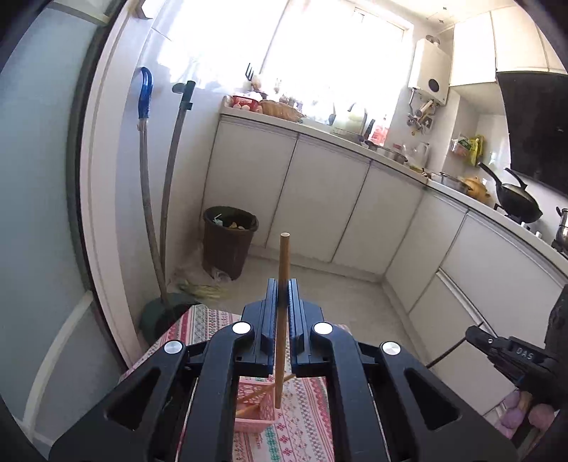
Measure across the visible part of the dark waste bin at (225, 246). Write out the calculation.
Real size ≈ 21.2 cm
Edge pixels: (203, 236), (249, 247)
Size in the image = √((249 − 203)² + (247 − 236)²) = 47 px
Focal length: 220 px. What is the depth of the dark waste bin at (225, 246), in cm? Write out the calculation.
Depth = focal length × real size ÷ size in the image = 220 × 21.2 ÷ 47 = 99.2 cm
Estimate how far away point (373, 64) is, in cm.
129.7
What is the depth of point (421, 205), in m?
1.113
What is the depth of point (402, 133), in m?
1.460
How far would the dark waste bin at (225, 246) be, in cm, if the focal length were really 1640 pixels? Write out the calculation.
Depth = focal length × real size ÷ size in the image = 1640 × 21.2 ÷ 47 = 739.7 cm
